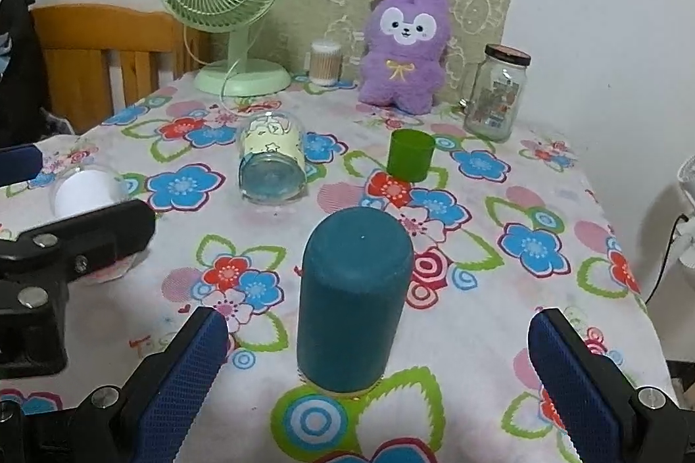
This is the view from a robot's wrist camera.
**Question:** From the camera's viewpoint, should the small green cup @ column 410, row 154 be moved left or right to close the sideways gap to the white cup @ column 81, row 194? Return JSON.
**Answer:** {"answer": "left"}

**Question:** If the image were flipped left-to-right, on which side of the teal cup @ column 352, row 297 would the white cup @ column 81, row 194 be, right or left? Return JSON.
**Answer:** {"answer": "right"}

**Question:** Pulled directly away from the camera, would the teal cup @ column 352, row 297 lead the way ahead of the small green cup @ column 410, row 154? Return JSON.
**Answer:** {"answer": "no"}

